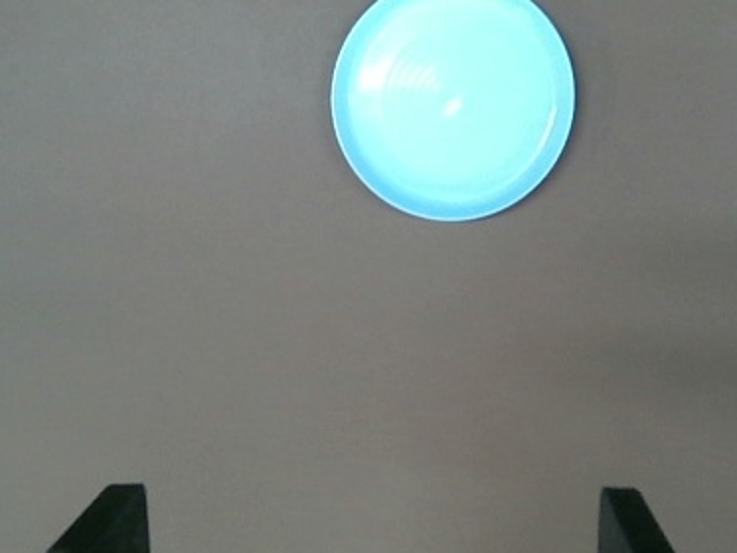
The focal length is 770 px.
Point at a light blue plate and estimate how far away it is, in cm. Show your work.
Pixel: (451, 83)
Endpoints: (332, 97), (573, 97)
Span in the image = 573 - 332 = 241 px
True span ~ 18.4 cm
Distance = focal length * true span / span in the image = 770 * 18.4 / 241 = 58.8 cm
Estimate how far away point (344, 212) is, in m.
0.623
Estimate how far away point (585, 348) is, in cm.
61.2
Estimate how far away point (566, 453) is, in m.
0.625
